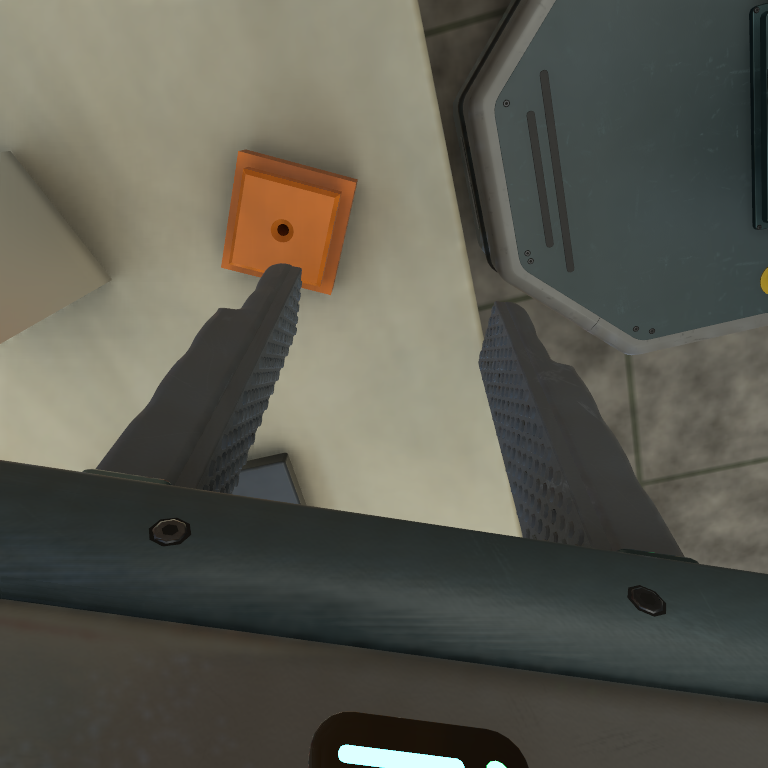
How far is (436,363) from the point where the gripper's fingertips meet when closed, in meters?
0.065

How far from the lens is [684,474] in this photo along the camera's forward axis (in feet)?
4.064

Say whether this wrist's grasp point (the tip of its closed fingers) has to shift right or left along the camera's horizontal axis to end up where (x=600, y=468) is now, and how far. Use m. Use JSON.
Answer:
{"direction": "right", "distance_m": 0.040}

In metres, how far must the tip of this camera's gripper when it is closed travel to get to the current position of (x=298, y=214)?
0.052

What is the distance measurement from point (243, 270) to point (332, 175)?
50 mm

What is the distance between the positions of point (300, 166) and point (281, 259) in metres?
0.035

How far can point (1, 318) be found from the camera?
0.613 ft

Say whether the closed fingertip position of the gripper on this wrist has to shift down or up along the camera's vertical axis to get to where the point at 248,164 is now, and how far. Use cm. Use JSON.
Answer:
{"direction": "up", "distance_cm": 5.7}

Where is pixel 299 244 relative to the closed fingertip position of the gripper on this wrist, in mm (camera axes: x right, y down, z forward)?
(-34, -28, 16)

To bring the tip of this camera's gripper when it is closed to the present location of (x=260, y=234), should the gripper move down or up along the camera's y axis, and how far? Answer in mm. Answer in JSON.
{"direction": "up", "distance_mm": 32}

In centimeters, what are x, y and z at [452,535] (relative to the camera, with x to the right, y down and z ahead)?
(0.9, 2.0, 7.9)

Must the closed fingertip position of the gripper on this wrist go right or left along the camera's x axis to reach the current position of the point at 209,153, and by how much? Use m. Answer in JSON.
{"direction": "left", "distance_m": 0.070}

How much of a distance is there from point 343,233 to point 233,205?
0.042 m

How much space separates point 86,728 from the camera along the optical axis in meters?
0.050

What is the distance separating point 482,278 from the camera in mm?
1081

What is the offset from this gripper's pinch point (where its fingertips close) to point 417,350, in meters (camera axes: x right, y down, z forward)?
(0.011, 0.008, 0.057)

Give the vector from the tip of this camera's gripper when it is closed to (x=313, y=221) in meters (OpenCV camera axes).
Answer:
(-0.029, -0.036, 0.012)

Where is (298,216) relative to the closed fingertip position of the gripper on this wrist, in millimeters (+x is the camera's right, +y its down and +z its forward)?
(-34, -38, 12)

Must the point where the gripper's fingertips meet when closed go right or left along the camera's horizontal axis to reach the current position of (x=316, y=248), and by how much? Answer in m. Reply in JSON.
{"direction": "left", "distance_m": 0.028}

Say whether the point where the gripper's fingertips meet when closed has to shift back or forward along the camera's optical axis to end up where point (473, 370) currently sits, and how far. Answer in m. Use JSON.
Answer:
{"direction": "forward", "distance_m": 0.061}
